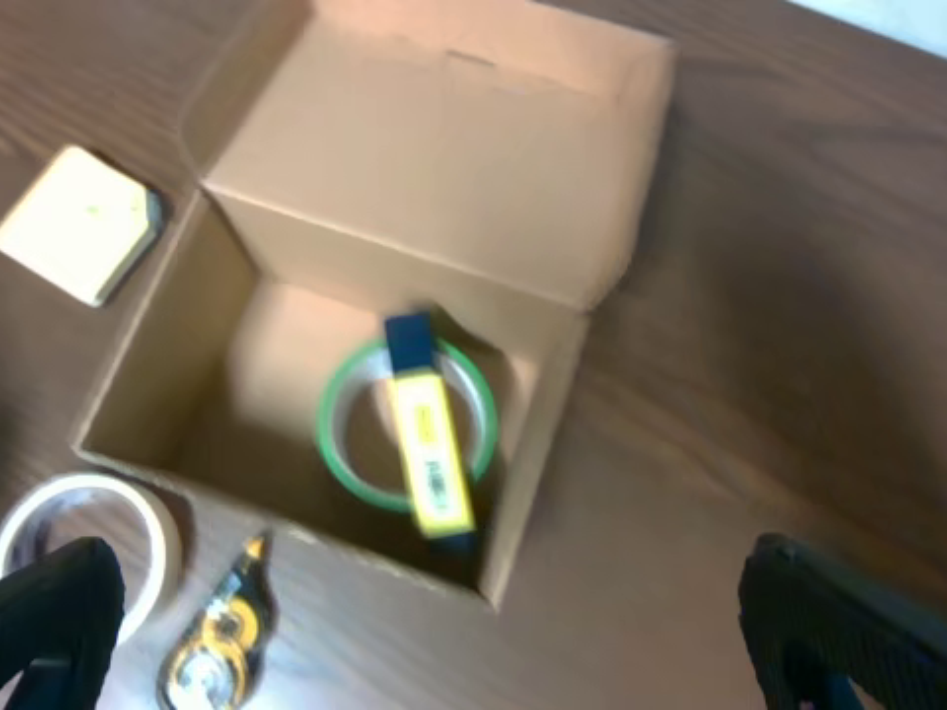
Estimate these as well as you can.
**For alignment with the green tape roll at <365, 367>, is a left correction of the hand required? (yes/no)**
yes

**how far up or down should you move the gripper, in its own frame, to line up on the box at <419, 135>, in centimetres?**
up 3.8 centimetres

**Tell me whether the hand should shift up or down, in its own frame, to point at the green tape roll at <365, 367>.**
down

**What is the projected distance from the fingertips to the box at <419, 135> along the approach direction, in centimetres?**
26.1 centimetres

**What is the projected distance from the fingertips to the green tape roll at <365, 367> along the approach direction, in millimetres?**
238 millimetres

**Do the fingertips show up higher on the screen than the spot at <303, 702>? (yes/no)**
yes

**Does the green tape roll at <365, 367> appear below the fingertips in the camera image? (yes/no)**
no

